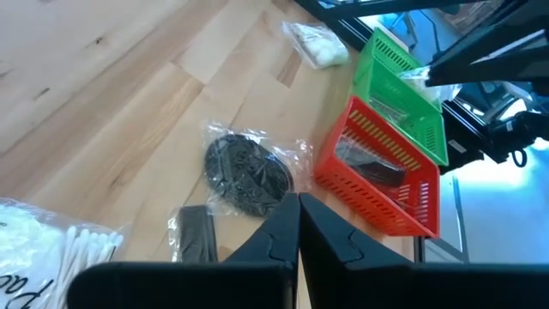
[request] depth from camera for pixel (225, 110)
I need it in cm. Round it.
[reply] ~30 cm
[request] depth from camera for pixel (218, 81)
I need it in cm. Round it.
[reply] ~31 cm
[request] depth from camera for pixel (439, 256)
I need it in cm. Round it.
[reply] ~172 cm
[request] depth from camera for pixel (140, 213)
I need it in cm. Round it.
[reply] ~21 cm
[request] depth from camera for pixel (519, 204)
I need it in cm. Round it.
[reply] ~262 cm
[request] depth from camera for pixel (455, 296)
I need it in cm. Round it.
[reply] ~4 cm
